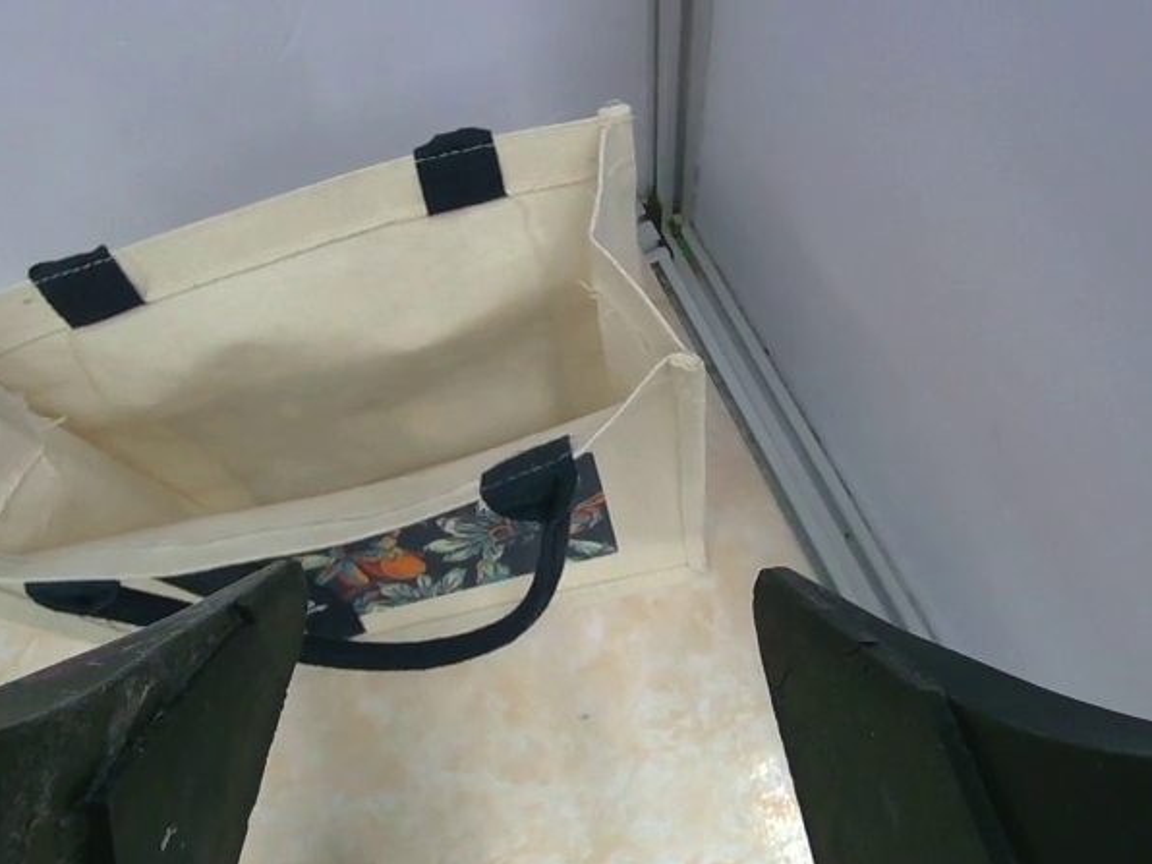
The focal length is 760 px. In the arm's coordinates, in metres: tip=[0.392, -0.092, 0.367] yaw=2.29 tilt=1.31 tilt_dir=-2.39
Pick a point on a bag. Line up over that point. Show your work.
Bag: at (401, 375)
Spot straight below the gripper: (612, 739)
Gap right in the image ≈ -0.108 m
Gap up in the image ≈ 0.188 m
Image right, in the arm's axes = (cos(yaw), sin(yaw)) = (cos(2.29), sin(2.29)) = (-0.659, 0.752)
Image up, in the arm's axes = (-sin(yaw), cos(yaw)) = (-0.752, -0.659)
Move = gap right × image right + gap up × image up = -0.108 × (-0.659, 0.752) + 0.188 × (-0.752, -0.659) = (-0.070, -0.205) m
Target = tip + move = (0.392, -0.092) + (-0.070, -0.205) = (0.322, -0.297) m
Distance to move = √((-0.070)² + (-0.205)²) = 0.217 m
Lined up already (within 0.02 m)? 0.217 ≥ 0.02, so no
